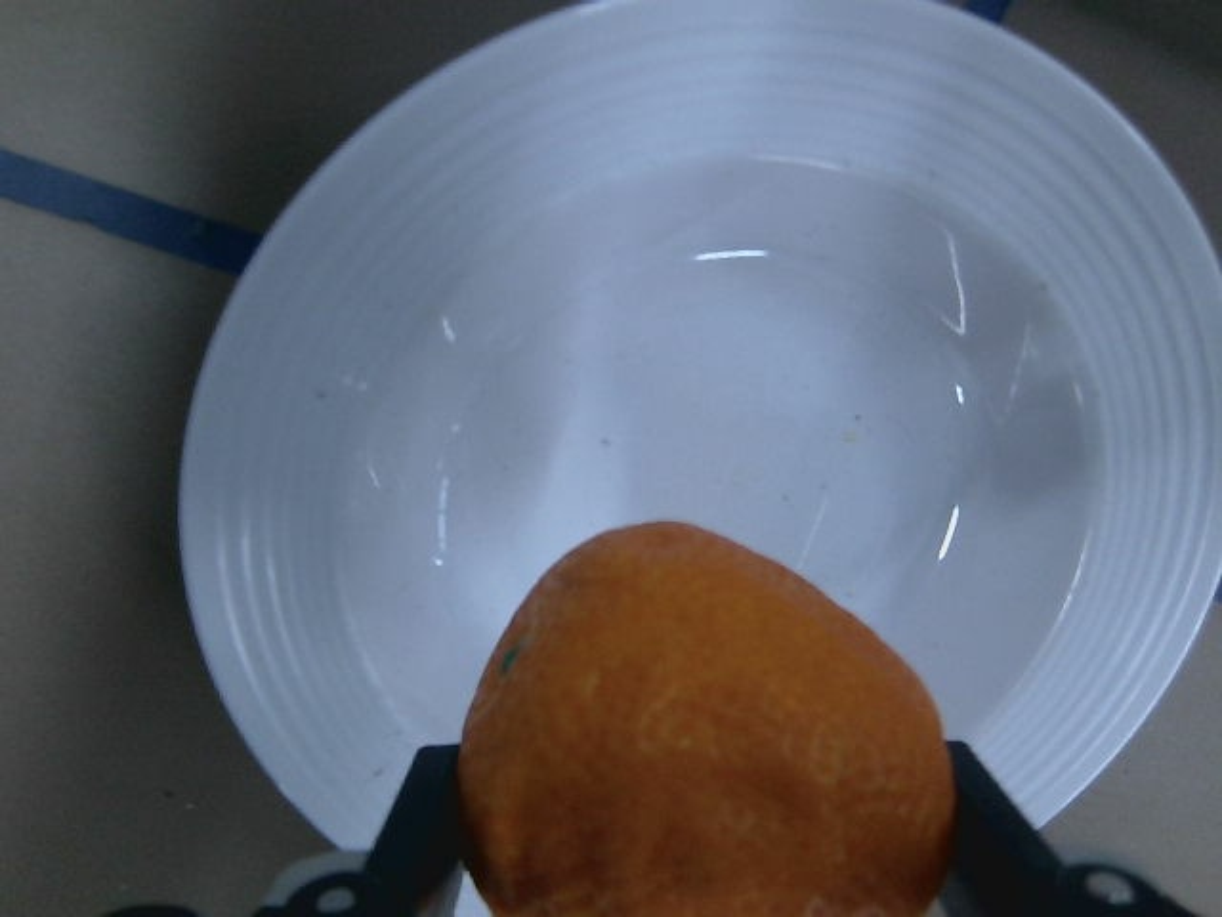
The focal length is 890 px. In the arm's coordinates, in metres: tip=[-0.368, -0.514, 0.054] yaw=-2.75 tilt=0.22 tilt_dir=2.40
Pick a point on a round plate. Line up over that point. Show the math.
Round plate: at (821, 281)
Spot straight below the gripper: (644, 624)
Offset right in the picture ≈ 0.036 m
Offset up in the picture ≈ 0.082 m
Picture right, in the arm's axes = (cos(yaw), sin(yaw)) = (cos(-2.75), sin(-2.75)) = (-0.924, -0.382)
Picture up, in the arm's axes = (-sin(yaw), cos(yaw)) = (0.382, -0.924)
Move = offset right * picture right + offset up * picture up = 0.036 * (-0.924, -0.382) + 0.082 * (0.382, -0.924) = (-0.002, -0.090) m
New position = tip + move = (-0.368, -0.514) + (-0.002, -0.090) = (-0.370, -0.604) m
Distance to move = sqrt((-0.002)^2 + (-0.090)^2) = 0.090 m
Already lined up (within 0.02 m)? 0.090 >= 0.02, so no
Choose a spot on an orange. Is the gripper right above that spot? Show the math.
Orange: at (697, 744)
Spot straight below the gripper: (644, 624)
Offset right in the picture ≈ -0.003 m
Offset up in the picture ≈ 0.028 m, after correcting for the viewing angle (in raw pixels, the point is below the landing spot)
Picture right, in the arm's axes = (cos(yaw), sin(yaw)) = (cos(-2.75), sin(-2.75)) = (-0.924, -0.382)
Picture up, in the arm's axes = (-sin(yaw), cos(yaw)) = (0.382, -0.924)
Move = offset right * picture right + offset up * picture up = -0.003 * (-0.924, -0.382) + 0.028 * (0.382, -0.924) = (0.013, -0.025) m
New position = tip + move = (-0.368, -0.514) + (0.013, -0.025) = (-0.355, -0.539) m
Distance to move = sqrt(0.013^2 + (-0.025)^2) = 0.028 m
Lined up (within 0.02 m)? 0.028 >= 0.02, so no
